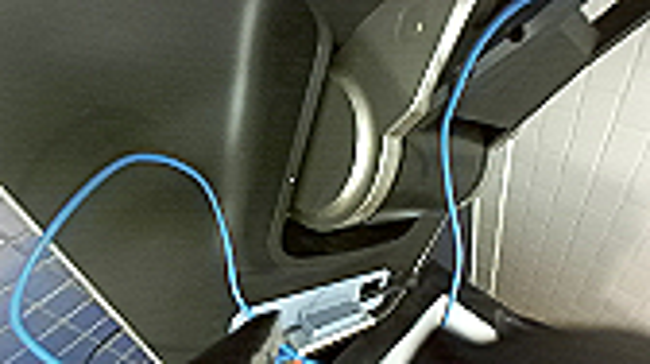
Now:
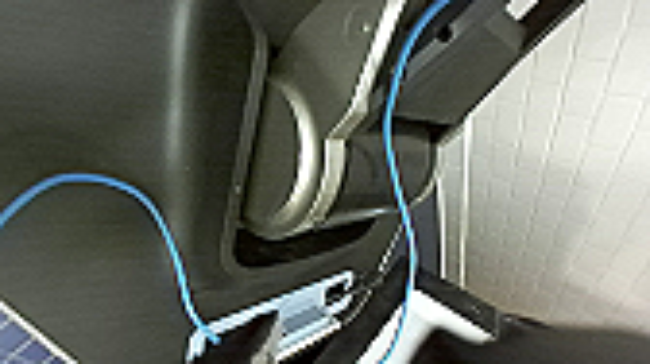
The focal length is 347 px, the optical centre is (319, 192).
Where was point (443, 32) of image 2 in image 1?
[515, 33]
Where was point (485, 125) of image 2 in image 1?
[532, 133]
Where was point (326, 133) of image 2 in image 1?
[385, 129]
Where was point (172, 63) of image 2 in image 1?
[237, 54]
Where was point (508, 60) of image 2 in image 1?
[578, 63]
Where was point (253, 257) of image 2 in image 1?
[298, 247]
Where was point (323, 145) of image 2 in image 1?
[380, 140]
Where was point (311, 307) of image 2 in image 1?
[346, 302]
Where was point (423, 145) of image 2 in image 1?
[476, 148]
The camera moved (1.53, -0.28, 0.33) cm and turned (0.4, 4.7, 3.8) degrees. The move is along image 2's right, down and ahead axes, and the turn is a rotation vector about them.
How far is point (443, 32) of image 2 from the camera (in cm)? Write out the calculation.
Match in image 1: (515, 33)
Lens distortion: small
With the camera's turn undone = (515, 33) rotated by (-0.4, -4.7, -3.8) degrees = (468, 31)
Shift in x = 468 - 443 = 25 px
Pixels from centre = 468 - 319 = 149 px
Depth = (focal length * move right - pixels from centre * move ahead) / shift = (347 * 1.53 - 149 * 0.33) / 25 = (530.91 - 49.17) / 25 = 481.74 / 25 = 19.3 cm
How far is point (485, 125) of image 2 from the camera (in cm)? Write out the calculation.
Match in image 1: (532, 133)
Lens distortion: small
With the camera's turn undone = (532, 133) rotated by (-0.4, -4.7, -3.8) degrees = (490, 126)
Shift in x = 490 - 485 = 5 px, too small to triangulate
Depth ~ 104.4 cm
